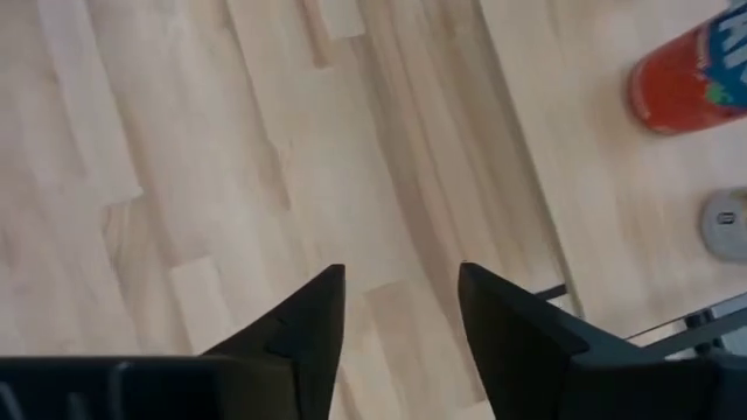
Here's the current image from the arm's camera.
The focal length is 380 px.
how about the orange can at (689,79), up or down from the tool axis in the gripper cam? Up
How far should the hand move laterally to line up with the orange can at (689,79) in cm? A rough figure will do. 18 cm right
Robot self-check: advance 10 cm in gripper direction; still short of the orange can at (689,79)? Yep
